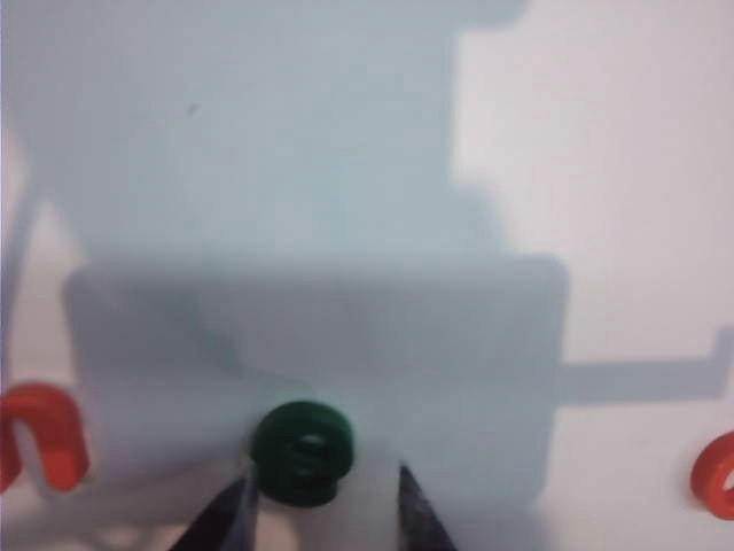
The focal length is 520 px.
* **far object the spot at (418, 347) vs the spot at (14, 88):** the spot at (418, 347)
* **distance camera to the spot at (178, 330):** 108mm
* **the spot at (63, 274) camera distance:** 102mm
